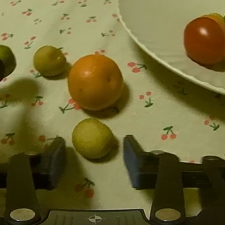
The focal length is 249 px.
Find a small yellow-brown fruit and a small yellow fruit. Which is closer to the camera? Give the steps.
Small yellow-brown fruit: at (49, 61), depth ≈ 20.1 cm
Small yellow fruit: at (92, 138), depth ≈ 14.1 cm
Compare the depths: 14.1 < 20.1
Answer: small yellow fruit
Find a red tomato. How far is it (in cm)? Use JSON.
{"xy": [205, 41], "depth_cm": 17.1}
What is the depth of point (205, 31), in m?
0.17
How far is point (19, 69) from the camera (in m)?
0.22
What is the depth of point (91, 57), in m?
0.18
